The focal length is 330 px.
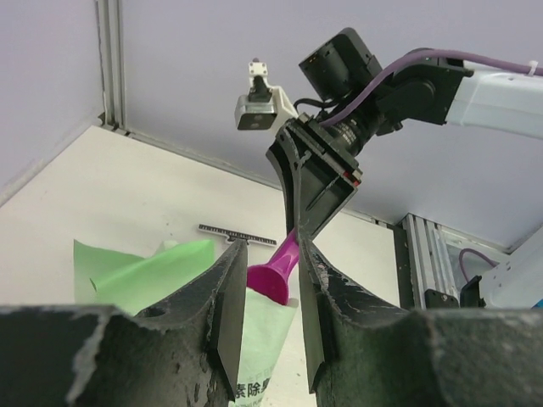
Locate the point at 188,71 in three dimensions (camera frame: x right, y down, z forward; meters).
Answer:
(-0.175, -0.261, 0.654)

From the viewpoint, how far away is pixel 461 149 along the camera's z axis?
26.38 inches

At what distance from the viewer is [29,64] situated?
0.481 m

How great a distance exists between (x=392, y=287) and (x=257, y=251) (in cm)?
27.5

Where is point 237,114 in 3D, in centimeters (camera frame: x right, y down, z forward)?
(-4.4, -9.7, 36.5)

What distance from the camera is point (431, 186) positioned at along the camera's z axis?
744 millimetres

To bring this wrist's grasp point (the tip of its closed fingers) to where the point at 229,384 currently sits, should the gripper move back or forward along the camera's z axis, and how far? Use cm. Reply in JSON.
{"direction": "back", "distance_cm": 6.1}

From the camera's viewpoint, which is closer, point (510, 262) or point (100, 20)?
point (510, 262)

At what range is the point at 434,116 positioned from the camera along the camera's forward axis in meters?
0.340

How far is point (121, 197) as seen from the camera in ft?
1.944

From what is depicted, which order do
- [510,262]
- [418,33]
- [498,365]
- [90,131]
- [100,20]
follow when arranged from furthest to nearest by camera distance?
[90,131]
[100,20]
[418,33]
[510,262]
[498,365]

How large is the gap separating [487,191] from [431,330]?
32.72 inches

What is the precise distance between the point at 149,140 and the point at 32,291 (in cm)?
40.4

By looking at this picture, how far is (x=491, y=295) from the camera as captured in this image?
47.5cm

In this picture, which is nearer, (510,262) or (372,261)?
(510,262)

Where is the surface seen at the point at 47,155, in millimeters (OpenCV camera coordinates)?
(-412, -85, 590)

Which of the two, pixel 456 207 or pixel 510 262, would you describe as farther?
pixel 456 207

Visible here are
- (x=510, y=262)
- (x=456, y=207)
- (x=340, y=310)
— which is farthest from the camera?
(x=456, y=207)

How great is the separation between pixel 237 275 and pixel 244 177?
25.80 inches

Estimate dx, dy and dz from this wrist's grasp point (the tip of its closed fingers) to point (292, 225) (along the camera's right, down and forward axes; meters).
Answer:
(0.019, 0.004, 0.195)

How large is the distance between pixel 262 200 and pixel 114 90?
15.32 inches

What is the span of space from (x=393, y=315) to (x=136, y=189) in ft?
2.031

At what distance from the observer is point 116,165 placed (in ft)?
2.095

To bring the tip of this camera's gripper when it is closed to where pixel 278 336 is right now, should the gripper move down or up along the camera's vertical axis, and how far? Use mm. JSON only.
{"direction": "down", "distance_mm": 96}

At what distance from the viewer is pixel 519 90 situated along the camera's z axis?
0.988ft

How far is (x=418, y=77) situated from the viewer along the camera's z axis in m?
0.323

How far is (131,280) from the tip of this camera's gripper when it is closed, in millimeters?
110
